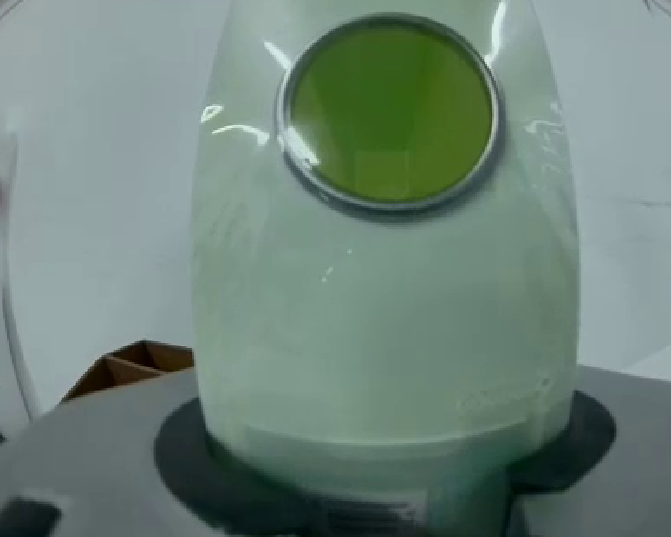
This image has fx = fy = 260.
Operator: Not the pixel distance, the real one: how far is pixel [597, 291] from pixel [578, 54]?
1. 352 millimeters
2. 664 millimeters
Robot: 2
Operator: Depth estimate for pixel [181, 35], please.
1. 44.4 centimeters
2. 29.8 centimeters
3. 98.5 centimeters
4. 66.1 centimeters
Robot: 1
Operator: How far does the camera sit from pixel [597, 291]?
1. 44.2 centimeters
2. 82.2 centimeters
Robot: 1
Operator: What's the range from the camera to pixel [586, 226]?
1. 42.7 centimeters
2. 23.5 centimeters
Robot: 1
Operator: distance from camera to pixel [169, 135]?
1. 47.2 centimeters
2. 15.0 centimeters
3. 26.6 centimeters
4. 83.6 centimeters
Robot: 1
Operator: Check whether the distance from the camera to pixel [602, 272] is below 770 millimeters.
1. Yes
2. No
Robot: 1
